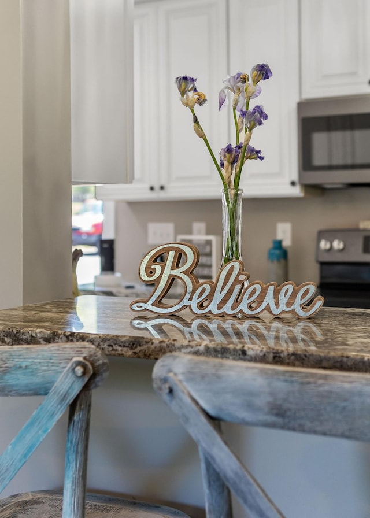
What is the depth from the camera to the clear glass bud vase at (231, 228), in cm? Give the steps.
Opposite edges: (231, 189), (231, 260)
Actual size across the view ≈ 13.2 cm
Size in pixels = 260 − 189 = 71 px
Focal length ≈ 590 px
Depth = focal length × actual size ÷ size in pixels = 590 × 13.2 ÷ 71 = 109.7 cm
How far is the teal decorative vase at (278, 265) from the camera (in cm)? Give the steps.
Opposite edges: (278, 239), (278, 285)
Actual size across the view ≈ 23.7 cm
Size in pixels = 285 − 239 = 46 px
Depth = focal length × actual size ÷ size in pixels = 590 × 23.7 ÷ 46 = 304.0 cm
